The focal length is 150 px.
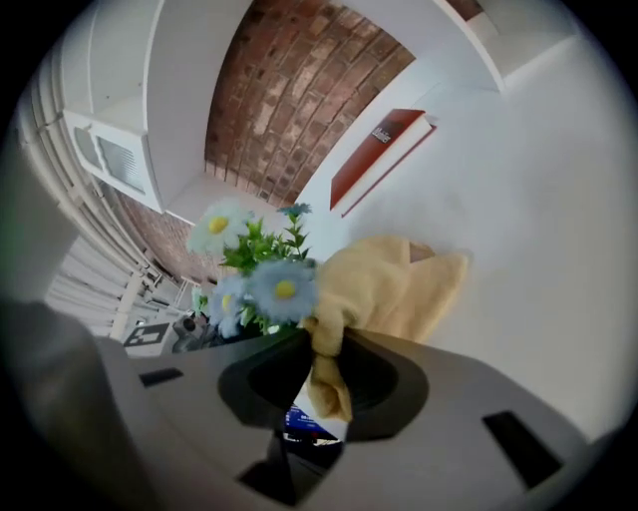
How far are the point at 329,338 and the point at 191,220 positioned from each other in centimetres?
58.8

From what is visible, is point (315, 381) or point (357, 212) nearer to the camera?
point (315, 381)

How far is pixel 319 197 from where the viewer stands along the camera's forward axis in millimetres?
548

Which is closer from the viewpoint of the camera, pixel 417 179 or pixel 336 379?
pixel 336 379

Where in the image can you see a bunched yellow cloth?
(391, 288)

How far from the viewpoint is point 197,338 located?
0.448 feet

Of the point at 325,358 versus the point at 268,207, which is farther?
the point at 268,207

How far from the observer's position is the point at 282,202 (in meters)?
0.705

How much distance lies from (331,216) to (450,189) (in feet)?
0.971

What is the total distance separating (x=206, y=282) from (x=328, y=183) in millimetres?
2570

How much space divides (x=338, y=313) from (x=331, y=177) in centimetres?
47.7

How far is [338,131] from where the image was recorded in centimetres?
41.4

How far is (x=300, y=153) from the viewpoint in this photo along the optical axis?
1.619 feet

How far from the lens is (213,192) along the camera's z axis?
499 mm

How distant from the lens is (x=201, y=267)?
66.07 inches

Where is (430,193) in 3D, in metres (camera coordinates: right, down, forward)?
(0.131, -0.075, 0.157)

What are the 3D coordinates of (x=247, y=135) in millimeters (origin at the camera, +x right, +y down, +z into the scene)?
(-284, -442, 439)

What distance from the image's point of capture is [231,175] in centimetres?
59.1
